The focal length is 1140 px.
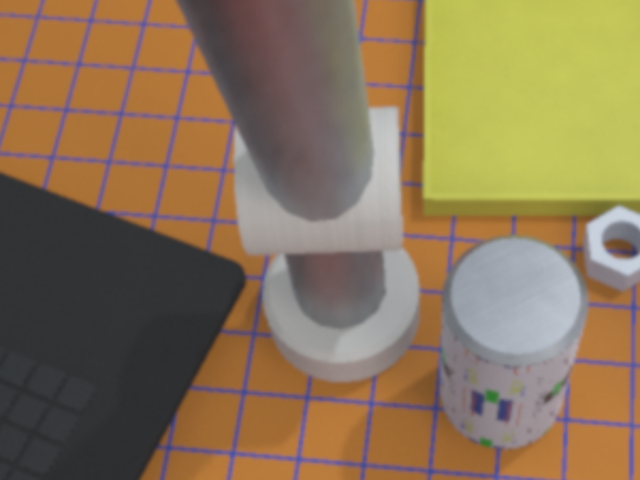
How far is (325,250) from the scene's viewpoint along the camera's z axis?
514 mm

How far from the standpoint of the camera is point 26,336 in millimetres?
640

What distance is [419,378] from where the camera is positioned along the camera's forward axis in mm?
619

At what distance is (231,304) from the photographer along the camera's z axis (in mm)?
643

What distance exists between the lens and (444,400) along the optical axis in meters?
0.590

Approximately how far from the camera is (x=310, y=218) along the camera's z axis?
487mm

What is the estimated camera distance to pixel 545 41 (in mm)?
720

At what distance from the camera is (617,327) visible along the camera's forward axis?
62.3 centimetres

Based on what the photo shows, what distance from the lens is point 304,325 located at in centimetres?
60.3
